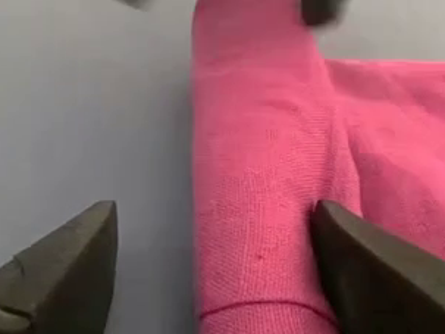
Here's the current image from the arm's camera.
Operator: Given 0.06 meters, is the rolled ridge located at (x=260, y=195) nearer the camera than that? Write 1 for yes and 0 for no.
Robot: 0
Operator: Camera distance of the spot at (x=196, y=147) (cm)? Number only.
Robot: 11.3
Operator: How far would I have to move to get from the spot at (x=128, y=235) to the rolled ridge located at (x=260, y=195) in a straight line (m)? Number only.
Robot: 0.040
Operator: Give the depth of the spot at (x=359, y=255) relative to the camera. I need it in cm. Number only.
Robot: 8.8
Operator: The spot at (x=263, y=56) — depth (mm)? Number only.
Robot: 126
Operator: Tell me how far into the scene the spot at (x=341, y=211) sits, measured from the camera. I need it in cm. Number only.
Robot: 10.3
